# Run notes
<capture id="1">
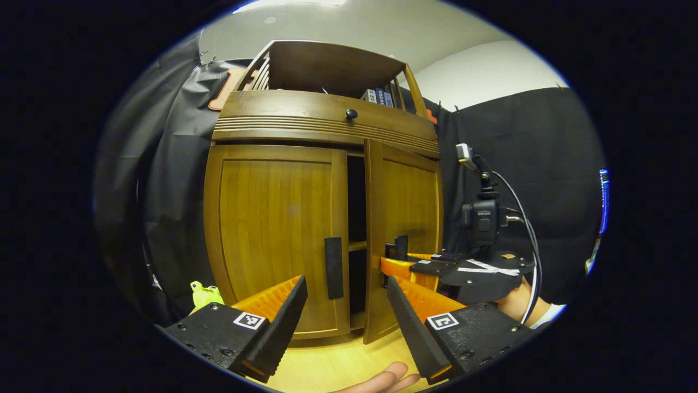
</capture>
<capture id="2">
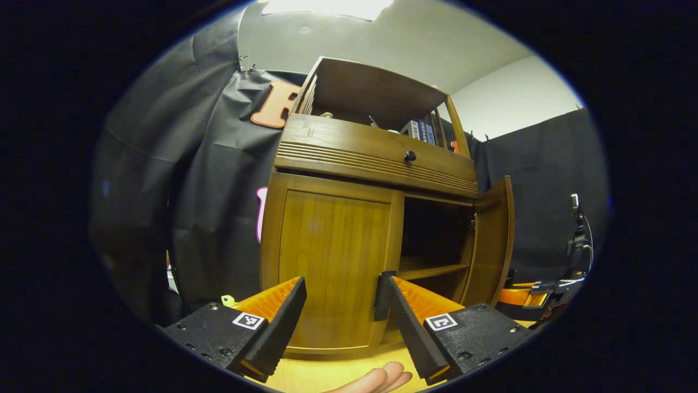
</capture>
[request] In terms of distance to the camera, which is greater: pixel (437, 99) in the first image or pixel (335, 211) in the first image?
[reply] pixel (437, 99) in the first image
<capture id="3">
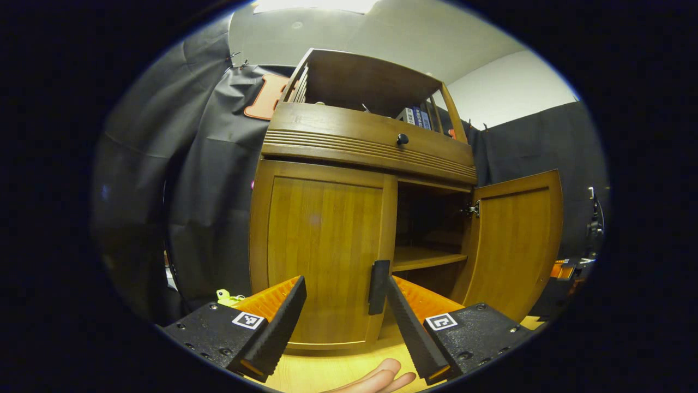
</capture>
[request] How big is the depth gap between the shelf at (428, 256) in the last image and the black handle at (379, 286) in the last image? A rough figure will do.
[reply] 0.12 meters
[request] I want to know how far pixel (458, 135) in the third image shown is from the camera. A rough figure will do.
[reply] 0.47 meters
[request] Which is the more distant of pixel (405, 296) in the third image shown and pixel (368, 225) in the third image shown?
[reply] pixel (368, 225) in the third image shown
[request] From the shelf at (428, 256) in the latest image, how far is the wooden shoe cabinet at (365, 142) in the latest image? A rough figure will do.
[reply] 0.35 meters
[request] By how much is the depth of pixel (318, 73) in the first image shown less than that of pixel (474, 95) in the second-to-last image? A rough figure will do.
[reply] 0.73 meters
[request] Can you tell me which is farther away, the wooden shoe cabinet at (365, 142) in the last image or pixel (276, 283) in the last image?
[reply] the wooden shoe cabinet at (365, 142) in the last image
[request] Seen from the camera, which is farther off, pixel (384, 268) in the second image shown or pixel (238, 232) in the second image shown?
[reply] pixel (238, 232) in the second image shown
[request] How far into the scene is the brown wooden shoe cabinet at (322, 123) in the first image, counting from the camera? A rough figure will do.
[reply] 0.31 meters
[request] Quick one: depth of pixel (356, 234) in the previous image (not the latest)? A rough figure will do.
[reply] 0.31 meters
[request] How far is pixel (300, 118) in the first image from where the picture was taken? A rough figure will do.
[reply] 0.29 meters
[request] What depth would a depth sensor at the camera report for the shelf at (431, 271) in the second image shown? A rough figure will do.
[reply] 0.35 meters
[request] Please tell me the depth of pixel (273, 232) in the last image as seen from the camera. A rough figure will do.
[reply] 0.26 meters
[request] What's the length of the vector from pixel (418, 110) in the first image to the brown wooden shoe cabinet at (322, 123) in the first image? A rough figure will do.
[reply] 0.38 meters
